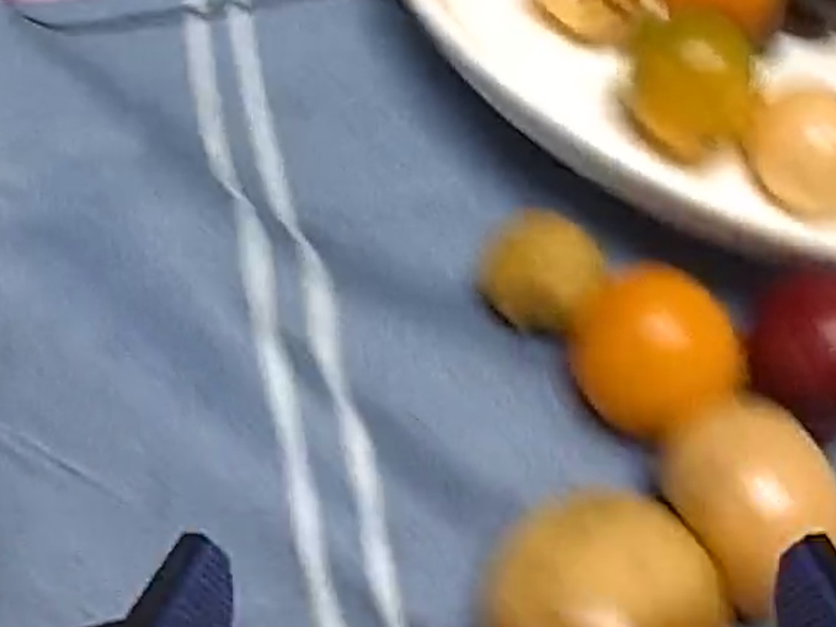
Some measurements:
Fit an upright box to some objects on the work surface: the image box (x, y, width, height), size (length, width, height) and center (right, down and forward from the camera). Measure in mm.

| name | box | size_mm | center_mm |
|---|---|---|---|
| yellow-brown round fruit | [478, 211, 128, 122] | [25, 22, 17] | [27, -8, 203] |

